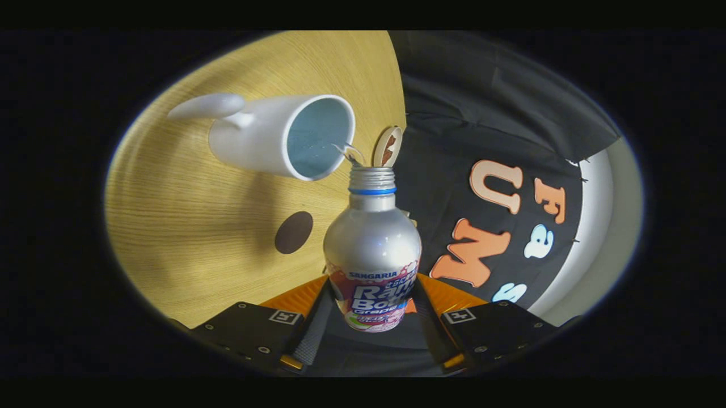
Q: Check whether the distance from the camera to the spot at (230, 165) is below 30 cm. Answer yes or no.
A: Yes
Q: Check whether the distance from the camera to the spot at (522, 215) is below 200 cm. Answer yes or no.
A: Yes
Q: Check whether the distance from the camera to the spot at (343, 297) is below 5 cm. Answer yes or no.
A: No
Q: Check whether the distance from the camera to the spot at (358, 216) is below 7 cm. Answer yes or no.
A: No
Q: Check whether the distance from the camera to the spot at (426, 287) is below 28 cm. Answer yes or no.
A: Yes
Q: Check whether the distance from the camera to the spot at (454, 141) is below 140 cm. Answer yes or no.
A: Yes
